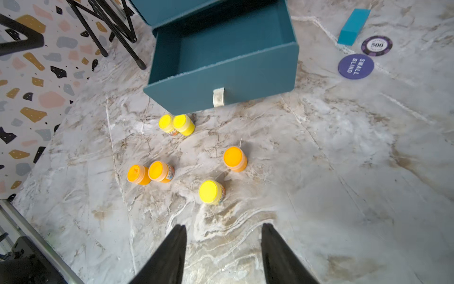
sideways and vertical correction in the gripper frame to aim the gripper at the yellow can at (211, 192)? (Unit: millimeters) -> 20 mm left / 82 mm down
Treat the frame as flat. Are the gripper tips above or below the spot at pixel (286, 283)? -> above
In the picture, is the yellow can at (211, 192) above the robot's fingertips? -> yes
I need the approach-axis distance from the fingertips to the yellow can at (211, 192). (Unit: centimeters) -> ~11.9 cm
